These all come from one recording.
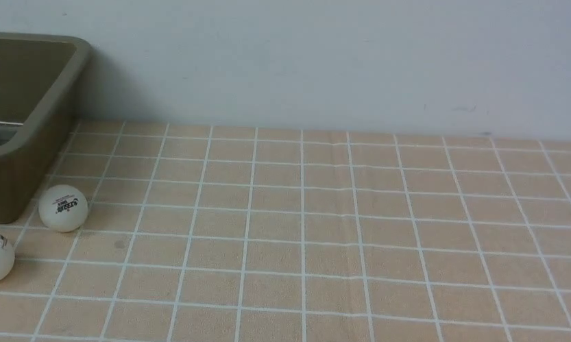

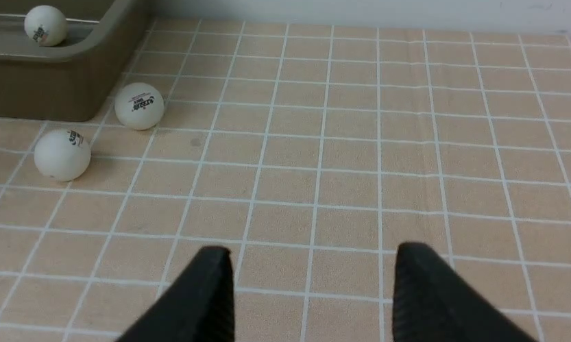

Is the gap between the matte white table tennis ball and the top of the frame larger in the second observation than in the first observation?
no
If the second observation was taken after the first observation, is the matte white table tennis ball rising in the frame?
yes
